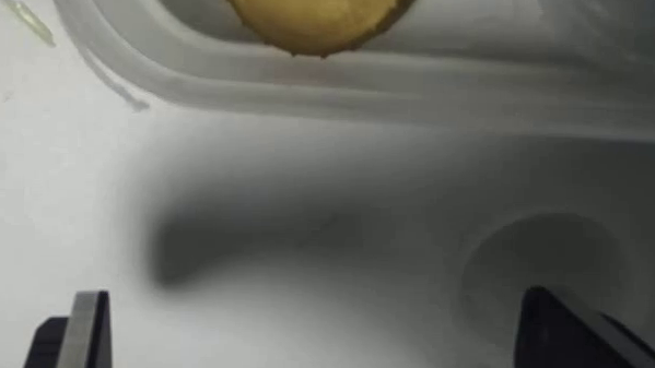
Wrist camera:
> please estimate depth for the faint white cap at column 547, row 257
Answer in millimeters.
179
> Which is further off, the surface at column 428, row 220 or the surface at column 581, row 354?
surface at column 428, row 220
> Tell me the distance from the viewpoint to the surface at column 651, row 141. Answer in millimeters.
173
